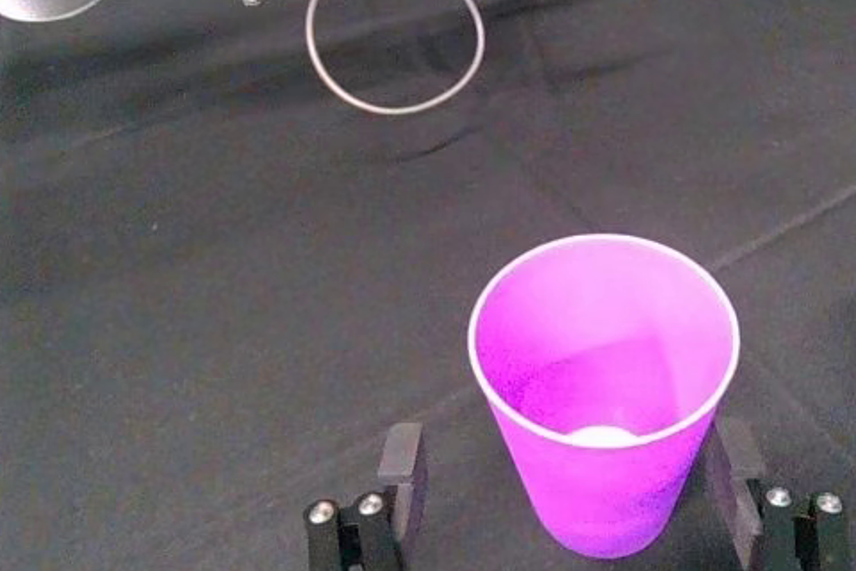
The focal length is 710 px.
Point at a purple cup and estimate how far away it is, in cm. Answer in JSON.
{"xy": [600, 336], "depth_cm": 21.1}
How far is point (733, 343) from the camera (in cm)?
15.9
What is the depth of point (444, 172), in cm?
34.9
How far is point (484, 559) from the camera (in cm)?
20.9
